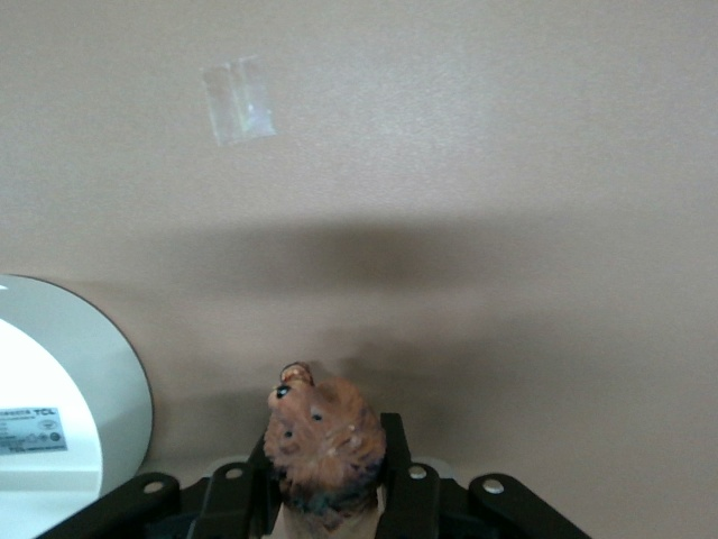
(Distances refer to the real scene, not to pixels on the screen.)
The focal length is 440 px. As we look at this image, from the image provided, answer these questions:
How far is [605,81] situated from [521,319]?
0.312 ft

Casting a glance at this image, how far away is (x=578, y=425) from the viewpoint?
18.7 cm

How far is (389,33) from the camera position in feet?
0.519

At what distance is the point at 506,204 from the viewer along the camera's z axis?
169mm

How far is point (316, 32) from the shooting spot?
159 millimetres

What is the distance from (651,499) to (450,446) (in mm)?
93

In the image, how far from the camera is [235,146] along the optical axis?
168mm

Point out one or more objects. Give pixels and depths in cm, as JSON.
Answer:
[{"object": "lion statue", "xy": [323, 441], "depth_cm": 11.4}]

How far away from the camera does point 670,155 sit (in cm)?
16.4

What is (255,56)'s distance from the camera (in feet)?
0.529

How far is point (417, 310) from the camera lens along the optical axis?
0.179 meters

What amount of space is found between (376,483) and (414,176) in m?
0.108

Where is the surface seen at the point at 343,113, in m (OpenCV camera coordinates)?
(-0.007, -0.061, 0.164)

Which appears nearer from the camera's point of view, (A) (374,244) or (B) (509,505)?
(B) (509,505)

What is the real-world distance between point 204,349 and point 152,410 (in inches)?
1.50

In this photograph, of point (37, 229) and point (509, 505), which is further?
point (37, 229)

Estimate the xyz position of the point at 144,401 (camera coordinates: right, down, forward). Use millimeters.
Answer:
(-93, 54, 184)

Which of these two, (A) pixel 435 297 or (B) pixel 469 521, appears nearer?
(B) pixel 469 521
